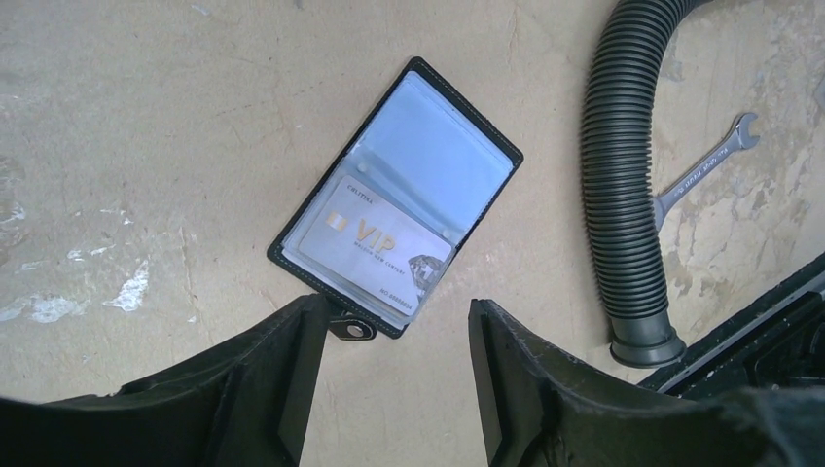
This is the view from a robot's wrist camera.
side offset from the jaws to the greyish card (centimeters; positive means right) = -2.4
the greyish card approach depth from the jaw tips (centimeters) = 9.2
